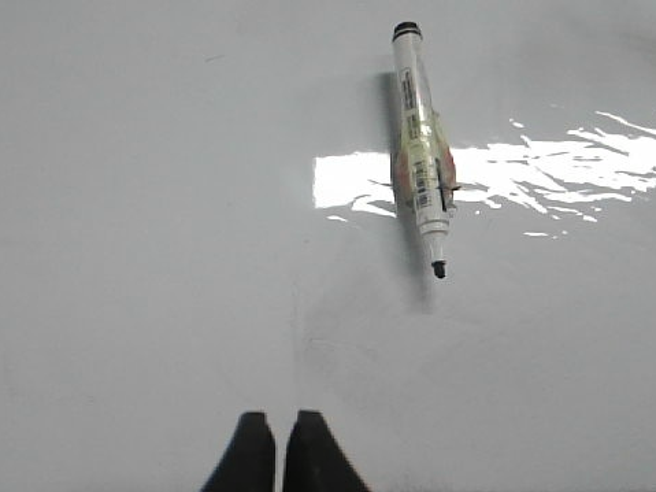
Distance from the fingertips to the marker: 22.9 centimetres.
